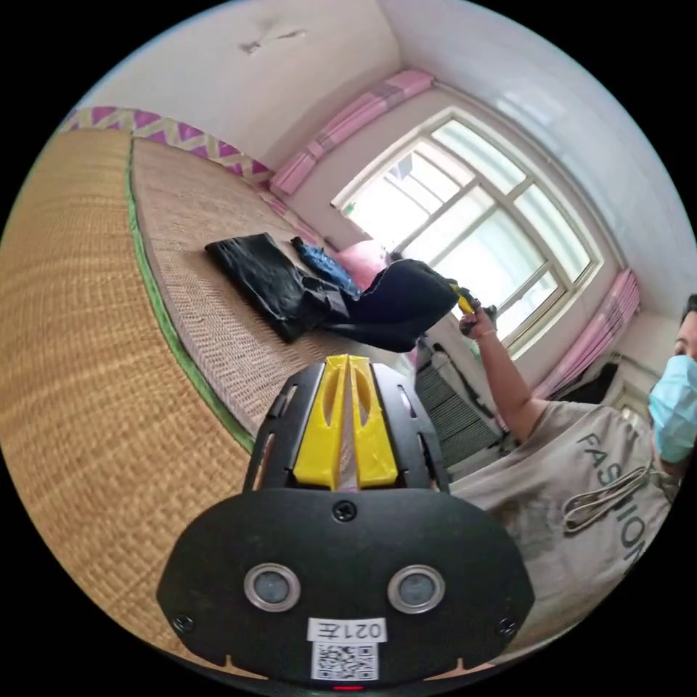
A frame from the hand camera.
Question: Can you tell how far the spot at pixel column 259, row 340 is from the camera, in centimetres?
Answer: 27.7 centimetres or so.

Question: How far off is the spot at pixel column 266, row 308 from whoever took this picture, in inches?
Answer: Roughly 12.3 inches from the viewpoint.

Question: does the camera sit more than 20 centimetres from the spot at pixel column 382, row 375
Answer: No

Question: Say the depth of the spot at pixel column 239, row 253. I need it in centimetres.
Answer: Approximately 34.3 centimetres.

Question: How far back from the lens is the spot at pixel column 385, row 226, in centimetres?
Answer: 151.8 centimetres, roughly.

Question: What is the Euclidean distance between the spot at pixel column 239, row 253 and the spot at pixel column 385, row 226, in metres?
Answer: approx 1.541 metres

